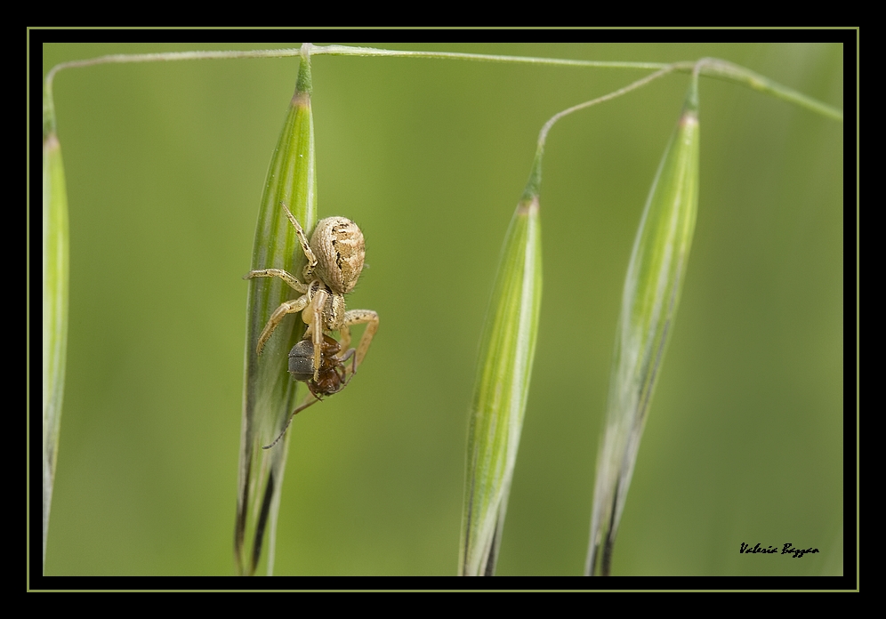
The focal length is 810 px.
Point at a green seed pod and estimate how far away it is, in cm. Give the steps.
Pixel: (273, 357)
Edges: (248, 571), (305, 55)
Span in the image = √((305 - 248)² + (571 - 55)²) = 519 px
Physical span ≈ 2.4 cm
Depth = focal length × physical span / span in the image = 810 × 2.4 / 519 = 3.7 cm
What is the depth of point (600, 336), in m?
0.050
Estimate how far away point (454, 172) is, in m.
0.047
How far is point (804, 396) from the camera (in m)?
0.050
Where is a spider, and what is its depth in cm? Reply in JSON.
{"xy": [324, 287], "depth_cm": 4.3}
